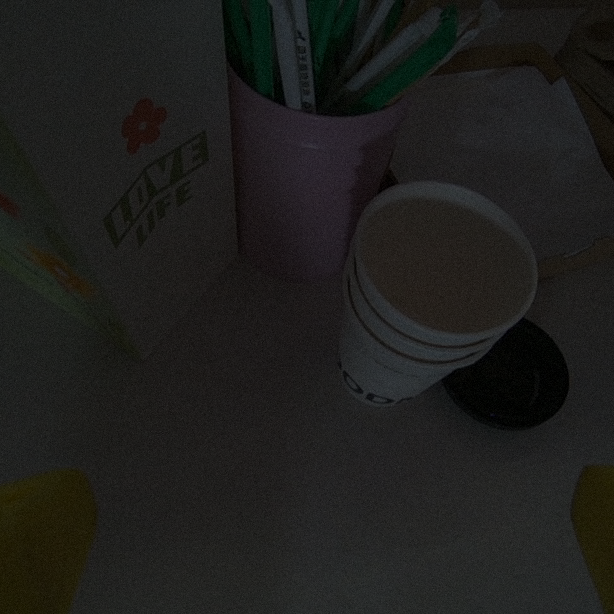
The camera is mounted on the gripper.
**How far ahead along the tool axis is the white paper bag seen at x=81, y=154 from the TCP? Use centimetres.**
About 12.9 cm, forward only.

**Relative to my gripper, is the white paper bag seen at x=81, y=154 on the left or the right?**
Confirmed: left.

